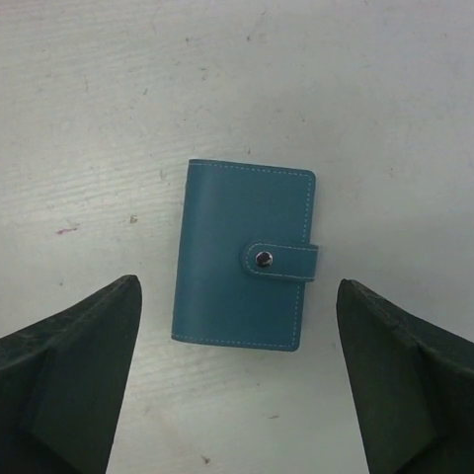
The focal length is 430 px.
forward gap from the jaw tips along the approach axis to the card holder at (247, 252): 65 mm
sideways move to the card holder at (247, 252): 4 mm to the right
